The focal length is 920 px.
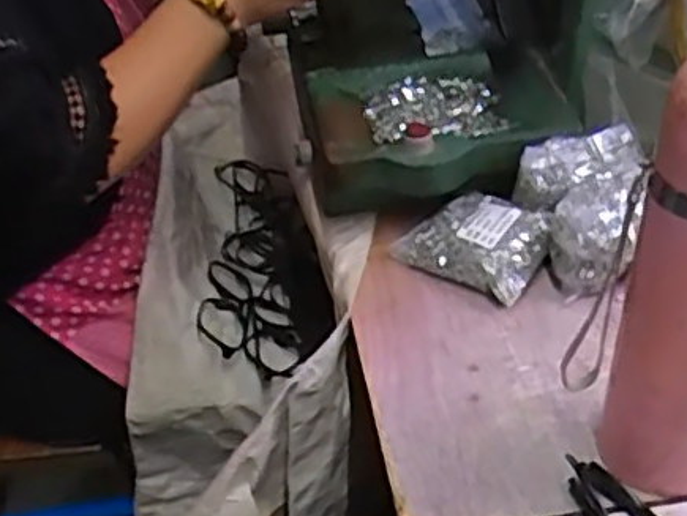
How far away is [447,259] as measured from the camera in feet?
2.130

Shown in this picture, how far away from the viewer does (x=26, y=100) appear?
608 millimetres

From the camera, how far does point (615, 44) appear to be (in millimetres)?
663

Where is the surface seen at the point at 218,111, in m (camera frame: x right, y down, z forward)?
(-0.158, -0.185, 1.159)

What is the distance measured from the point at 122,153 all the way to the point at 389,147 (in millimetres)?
190

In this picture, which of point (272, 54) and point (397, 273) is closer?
point (397, 273)

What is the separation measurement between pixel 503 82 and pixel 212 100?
50.5 cm

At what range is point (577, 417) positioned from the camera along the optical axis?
0.546m

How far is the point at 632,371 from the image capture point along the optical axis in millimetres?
460

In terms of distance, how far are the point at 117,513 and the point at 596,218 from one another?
1.865 ft

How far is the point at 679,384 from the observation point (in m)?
0.455

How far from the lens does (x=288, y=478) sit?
665 millimetres

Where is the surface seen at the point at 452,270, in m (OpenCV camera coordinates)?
(0.076, 0.009, 0.647)

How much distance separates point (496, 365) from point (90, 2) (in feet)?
1.297

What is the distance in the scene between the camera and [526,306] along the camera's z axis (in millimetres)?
626

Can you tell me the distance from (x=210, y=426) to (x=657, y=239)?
0.528 m

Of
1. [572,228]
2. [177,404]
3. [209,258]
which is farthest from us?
[209,258]

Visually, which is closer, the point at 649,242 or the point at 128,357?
the point at 649,242

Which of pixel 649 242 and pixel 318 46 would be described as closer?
pixel 649 242

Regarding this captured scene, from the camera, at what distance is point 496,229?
0.637 metres

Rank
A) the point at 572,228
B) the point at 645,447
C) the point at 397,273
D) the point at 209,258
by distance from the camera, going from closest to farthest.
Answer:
the point at 645,447 → the point at 572,228 → the point at 397,273 → the point at 209,258

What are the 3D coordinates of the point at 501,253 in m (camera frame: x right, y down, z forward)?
(0.107, -0.003, 0.627)

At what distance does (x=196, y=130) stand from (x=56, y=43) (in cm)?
51.0
